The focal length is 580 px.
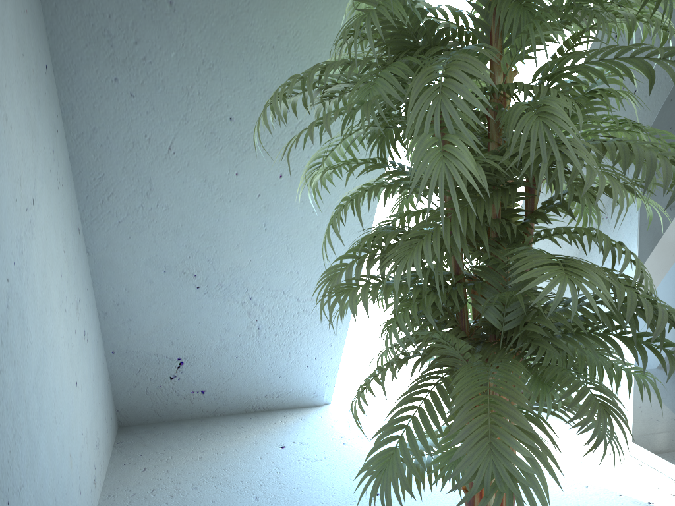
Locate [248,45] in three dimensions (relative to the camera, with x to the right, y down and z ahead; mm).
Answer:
(-277, -642, 1812)

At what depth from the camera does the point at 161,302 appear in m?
2.46

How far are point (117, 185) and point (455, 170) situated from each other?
146 centimetres

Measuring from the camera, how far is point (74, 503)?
1.78 metres

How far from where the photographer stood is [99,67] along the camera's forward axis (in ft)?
5.77

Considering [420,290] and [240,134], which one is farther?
[240,134]

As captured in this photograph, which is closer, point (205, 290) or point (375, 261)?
point (375, 261)

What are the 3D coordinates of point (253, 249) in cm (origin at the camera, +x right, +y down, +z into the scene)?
(-34, -1, 238)

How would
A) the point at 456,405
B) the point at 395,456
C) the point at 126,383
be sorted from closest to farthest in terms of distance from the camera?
1. the point at 456,405
2. the point at 395,456
3. the point at 126,383

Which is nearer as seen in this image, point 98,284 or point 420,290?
point 420,290

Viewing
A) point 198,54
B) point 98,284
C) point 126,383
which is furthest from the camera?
point 126,383

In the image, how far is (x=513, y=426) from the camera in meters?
0.96

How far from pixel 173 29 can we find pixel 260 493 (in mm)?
1709

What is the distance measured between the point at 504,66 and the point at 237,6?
88 cm

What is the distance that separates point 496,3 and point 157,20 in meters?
1.00

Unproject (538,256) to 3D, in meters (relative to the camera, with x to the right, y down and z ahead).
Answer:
(0.34, 0.01, 1.00)

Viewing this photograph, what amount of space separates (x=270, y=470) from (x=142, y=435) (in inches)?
30.8

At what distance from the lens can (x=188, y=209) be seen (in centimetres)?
218

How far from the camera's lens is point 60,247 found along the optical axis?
68.2 inches

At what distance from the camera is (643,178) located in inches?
42.6

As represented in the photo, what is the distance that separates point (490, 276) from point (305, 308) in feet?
4.95

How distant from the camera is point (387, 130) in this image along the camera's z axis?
141 cm

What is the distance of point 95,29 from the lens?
1684 millimetres
